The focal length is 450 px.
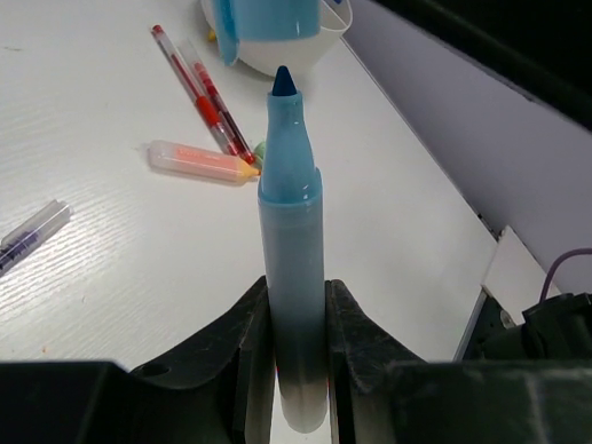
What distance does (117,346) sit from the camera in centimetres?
28.3

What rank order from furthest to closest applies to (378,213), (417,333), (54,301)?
(378,213)
(417,333)
(54,301)

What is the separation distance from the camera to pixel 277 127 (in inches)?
3.67

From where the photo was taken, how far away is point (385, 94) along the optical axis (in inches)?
27.18

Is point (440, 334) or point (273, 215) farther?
point (440, 334)

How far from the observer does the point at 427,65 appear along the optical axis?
27.23 inches

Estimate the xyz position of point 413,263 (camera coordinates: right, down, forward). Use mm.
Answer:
(139, 49, 520)

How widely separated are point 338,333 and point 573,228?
0.72 m

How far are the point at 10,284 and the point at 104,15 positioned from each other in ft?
0.87

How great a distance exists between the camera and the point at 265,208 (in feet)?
0.32

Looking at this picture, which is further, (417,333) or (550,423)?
(417,333)

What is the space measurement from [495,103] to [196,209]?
508 mm

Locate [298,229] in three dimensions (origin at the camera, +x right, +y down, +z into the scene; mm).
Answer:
(1, 2, 99)

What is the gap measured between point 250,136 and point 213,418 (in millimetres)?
420

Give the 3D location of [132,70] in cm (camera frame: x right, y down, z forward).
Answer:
(-14.2, -13.2, 40.0)

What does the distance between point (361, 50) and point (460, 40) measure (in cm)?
72.8

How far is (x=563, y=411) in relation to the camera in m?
0.03

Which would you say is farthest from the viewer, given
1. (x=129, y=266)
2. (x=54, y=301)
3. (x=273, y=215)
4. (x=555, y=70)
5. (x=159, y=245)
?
(x=159, y=245)

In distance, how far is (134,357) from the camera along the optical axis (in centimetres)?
28.5

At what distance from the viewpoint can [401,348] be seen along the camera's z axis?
0.08m

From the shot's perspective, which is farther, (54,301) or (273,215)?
(54,301)

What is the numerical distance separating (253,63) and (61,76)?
19.5 cm

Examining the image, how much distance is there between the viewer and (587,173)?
2.077ft
